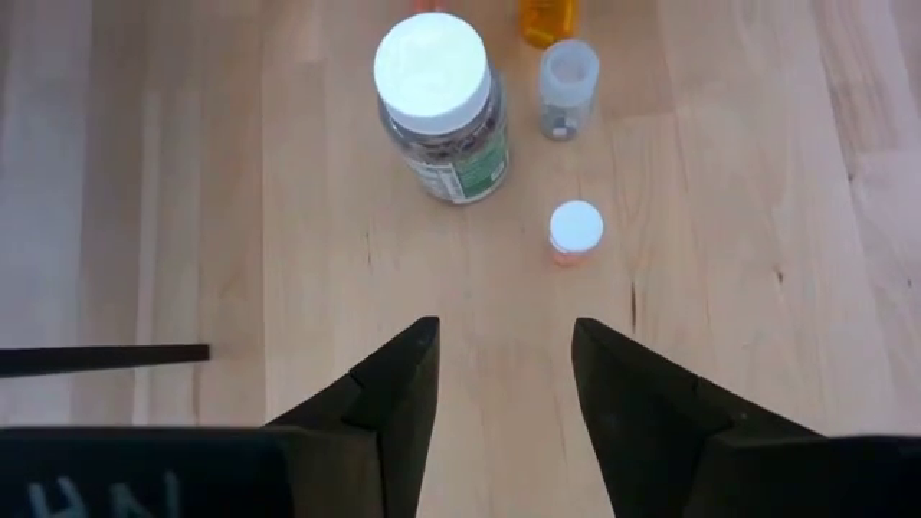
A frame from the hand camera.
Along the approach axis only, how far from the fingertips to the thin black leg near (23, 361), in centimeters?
6.8 cm
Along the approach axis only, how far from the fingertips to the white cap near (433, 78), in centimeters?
11.6 cm
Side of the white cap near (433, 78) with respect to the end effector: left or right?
Left
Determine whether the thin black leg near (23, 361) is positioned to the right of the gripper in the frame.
No
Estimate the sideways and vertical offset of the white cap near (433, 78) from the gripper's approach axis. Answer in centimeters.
Left by 2.4 cm, then up by 6.2 cm
